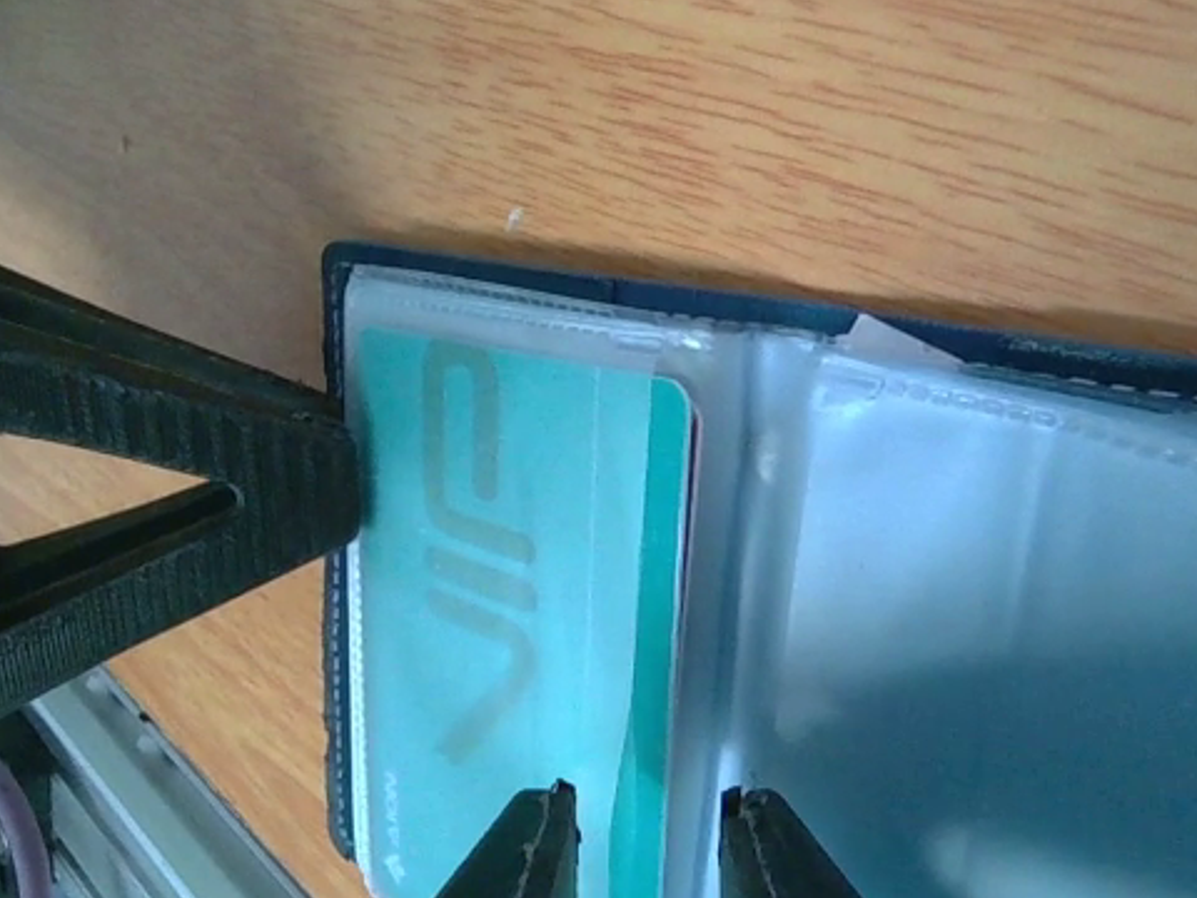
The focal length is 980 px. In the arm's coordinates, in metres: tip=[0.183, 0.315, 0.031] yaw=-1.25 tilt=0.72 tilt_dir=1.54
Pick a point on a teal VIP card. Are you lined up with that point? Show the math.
Teal VIP card: at (517, 560)
Spot straight below the gripper: (708, 798)
Offset right in the image ≈ -0.028 m
Offset up in the image ≈ 0.021 m
Image right, in the arm's axes = (cos(yaw), sin(yaw)) = (cos(-1.25), sin(-1.25)) = (0.315, -0.949)
Image up, in the arm's axes = (-sin(yaw), cos(yaw)) = (0.949, 0.315)
Move = offset right × image right + offset up × image up = -0.028 × (0.315, -0.949) + 0.021 × (0.949, 0.315) = (0.011, 0.033) m
Goal = tip + move = (0.183, 0.315) + (0.011, 0.033) = (0.194, 0.348) m
Length of the move = √(0.011² + 0.033²) = 0.035 m
Lined up (within 0.02 m)? 0.035 ≥ 0.02, so no
